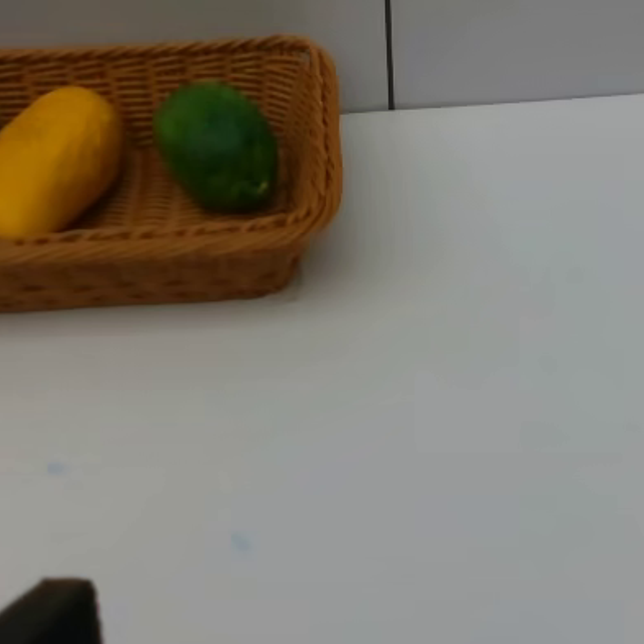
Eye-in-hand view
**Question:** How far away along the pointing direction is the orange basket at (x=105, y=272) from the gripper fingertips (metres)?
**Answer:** Approx. 0.395 m

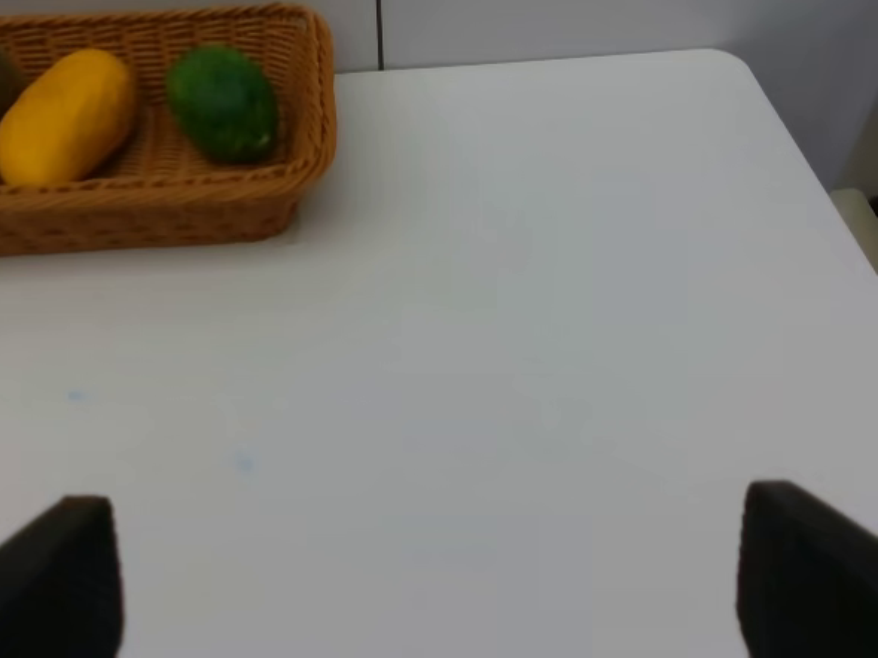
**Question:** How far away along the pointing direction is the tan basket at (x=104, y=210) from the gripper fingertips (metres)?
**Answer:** Approx. 0.380 m

